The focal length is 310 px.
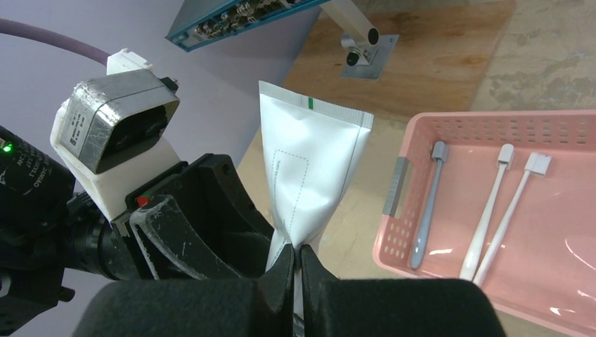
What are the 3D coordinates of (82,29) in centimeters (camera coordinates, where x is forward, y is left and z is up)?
(52.0, 38.1, 24.6)

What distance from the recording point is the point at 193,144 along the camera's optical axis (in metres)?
0.712

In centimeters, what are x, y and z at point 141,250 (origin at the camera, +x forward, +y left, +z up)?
(15.8, 8.4, -4.1)

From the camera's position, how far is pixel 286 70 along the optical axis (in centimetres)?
80.6

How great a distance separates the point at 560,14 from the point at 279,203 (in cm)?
52.1

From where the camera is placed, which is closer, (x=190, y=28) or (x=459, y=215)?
(x=459, y=215)

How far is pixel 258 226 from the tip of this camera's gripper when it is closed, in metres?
0.059

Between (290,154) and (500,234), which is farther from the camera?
(500,234)

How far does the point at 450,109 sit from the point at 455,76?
0.058 metres

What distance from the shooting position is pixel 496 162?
0.402 meters

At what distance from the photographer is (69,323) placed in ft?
2.163

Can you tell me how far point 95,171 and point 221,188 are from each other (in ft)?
0.223

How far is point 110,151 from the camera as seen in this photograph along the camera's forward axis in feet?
0.464

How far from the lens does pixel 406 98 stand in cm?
51.6

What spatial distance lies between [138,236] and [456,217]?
0.388 metres

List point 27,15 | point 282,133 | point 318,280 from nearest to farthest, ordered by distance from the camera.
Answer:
point 318,280 < point 282,133 < point 27,15

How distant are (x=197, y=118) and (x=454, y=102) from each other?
529 mm

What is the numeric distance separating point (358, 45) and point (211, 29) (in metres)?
0.268

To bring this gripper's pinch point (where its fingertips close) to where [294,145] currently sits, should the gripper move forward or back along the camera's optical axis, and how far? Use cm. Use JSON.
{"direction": "back", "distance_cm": 1.9}

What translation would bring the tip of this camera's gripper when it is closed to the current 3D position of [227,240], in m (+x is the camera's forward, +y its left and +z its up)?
(0.056, 0.048, -0.009)

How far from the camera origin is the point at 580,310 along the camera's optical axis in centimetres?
30.7

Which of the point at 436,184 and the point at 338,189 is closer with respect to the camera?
the point at 338,189

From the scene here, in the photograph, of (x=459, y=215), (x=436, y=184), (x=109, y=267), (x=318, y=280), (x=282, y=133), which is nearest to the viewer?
(x=318, y=280)

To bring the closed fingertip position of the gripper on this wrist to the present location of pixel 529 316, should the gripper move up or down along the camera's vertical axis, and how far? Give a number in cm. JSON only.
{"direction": "down", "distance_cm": 9.4}

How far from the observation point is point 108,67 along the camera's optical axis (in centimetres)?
14.6

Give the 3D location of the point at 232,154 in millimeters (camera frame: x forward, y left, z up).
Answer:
(785, 183, 47)

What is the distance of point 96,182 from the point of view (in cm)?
14.6
